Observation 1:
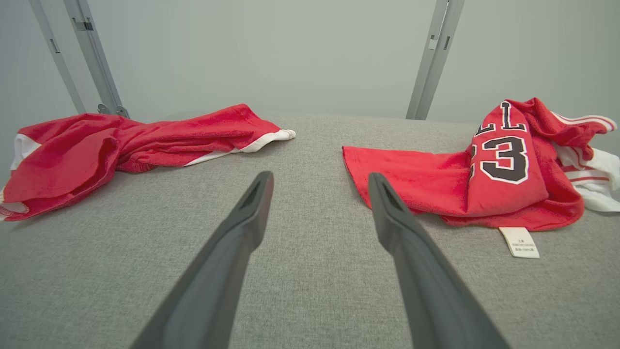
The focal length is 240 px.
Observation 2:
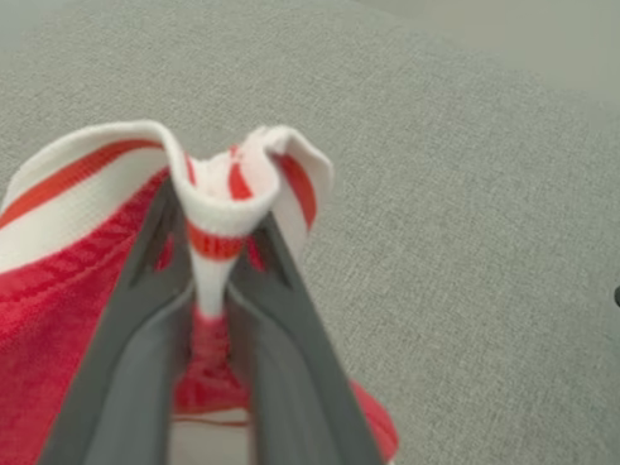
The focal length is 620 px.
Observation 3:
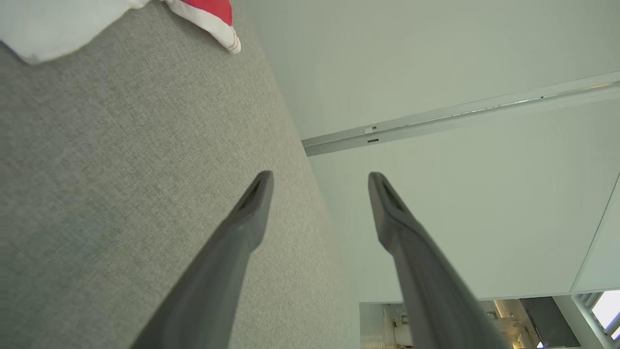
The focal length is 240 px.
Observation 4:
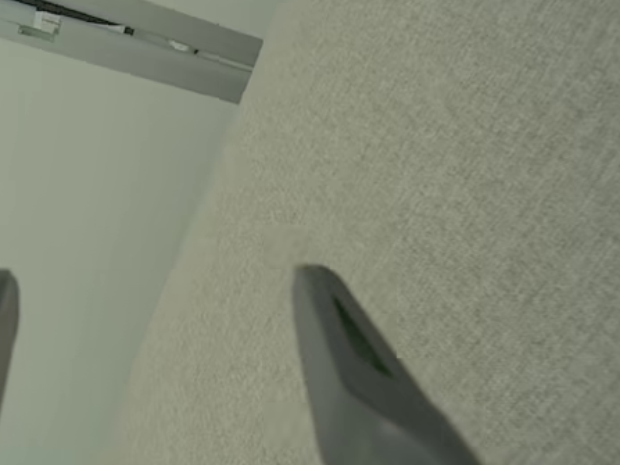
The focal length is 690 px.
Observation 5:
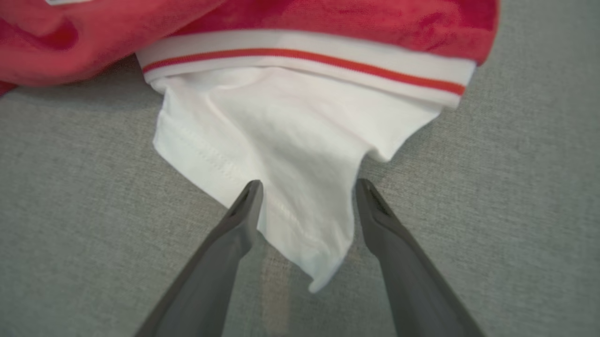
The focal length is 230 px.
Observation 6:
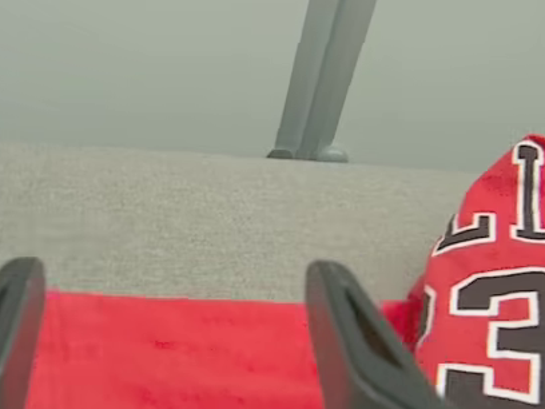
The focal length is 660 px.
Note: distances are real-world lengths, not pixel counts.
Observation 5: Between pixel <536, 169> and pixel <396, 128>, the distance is 3.5 in.
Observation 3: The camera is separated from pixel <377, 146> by 30.2 in.
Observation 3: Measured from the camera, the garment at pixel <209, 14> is 7.2 in away.
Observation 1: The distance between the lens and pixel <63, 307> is 6.4 in.
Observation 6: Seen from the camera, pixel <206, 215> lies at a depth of 14.1 in.
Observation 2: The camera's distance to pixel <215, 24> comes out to 19.6 in.
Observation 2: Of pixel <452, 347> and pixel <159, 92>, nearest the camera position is pixel <452, 347>.
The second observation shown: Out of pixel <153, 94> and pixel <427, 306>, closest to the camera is pixel <427, 306>.
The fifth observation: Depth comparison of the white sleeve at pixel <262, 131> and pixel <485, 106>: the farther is pixel <485, 106>.
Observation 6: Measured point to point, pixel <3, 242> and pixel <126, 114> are 17.1 in apart.
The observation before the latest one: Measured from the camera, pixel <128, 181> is 4.7 in away.
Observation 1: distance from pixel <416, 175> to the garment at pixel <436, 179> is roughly 0.8 in
